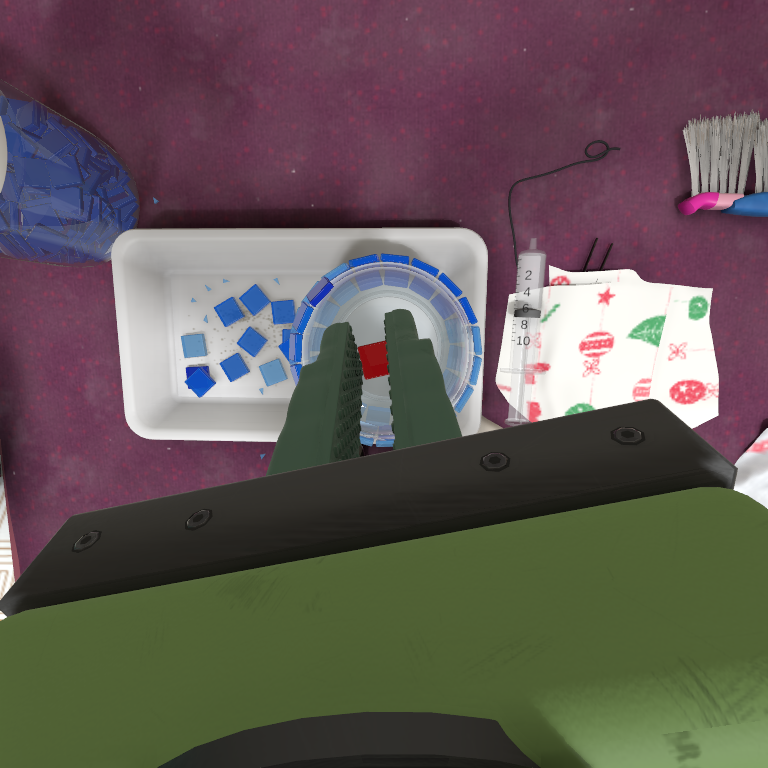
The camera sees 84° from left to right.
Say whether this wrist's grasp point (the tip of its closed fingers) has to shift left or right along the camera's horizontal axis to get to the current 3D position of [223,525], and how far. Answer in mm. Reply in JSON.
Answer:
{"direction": "left", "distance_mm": 22}

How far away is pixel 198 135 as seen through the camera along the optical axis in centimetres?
27.5

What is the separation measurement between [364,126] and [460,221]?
8.4cm

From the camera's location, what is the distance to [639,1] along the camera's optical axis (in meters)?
0.252

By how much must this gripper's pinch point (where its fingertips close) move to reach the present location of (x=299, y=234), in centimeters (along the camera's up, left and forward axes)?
(7.1, 4.6, 7.1)

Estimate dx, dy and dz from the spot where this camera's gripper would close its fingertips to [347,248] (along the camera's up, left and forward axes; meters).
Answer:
(0.065, 0.018, 0.077)

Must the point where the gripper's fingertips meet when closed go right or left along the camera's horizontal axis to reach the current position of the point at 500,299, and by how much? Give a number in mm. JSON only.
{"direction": "right", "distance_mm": 81}

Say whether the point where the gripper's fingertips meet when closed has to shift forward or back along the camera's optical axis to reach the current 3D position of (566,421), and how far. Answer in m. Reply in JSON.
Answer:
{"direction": "back", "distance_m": 0.112}

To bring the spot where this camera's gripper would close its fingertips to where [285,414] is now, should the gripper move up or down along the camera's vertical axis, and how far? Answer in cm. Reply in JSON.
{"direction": "down", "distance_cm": 3.8}

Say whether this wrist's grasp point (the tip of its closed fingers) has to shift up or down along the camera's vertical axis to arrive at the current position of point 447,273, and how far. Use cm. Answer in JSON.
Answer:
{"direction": "up", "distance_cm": 5.3}

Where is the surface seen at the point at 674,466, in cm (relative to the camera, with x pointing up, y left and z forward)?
(-1.1, -4.0, 5.9)

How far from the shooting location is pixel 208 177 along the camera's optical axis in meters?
0.279

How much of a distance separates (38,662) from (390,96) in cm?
30.5

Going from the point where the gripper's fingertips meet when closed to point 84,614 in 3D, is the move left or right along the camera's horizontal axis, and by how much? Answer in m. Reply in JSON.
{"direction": "left", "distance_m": 0.037}

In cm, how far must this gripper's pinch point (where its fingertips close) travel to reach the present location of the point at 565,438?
12.3

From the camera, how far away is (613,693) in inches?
1.50

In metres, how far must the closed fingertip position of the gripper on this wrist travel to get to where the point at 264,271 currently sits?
0.135

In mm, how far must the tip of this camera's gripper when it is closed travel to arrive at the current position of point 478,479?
125

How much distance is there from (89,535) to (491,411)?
25.1 cm

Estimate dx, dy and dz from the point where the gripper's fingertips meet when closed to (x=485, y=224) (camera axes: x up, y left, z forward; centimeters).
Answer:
(8.4, -7.0, 9.0)
